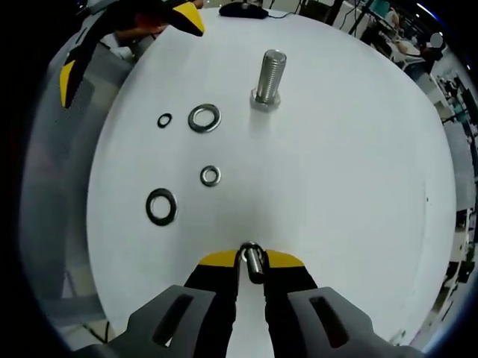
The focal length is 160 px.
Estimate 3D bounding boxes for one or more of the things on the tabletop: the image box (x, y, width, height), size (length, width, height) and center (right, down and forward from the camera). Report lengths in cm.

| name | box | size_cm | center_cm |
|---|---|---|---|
| large silver bolt | [250, 49, 37, 62] | [3.1, 2.1, 6.6] | [2.5, -8.7, 12.5] |

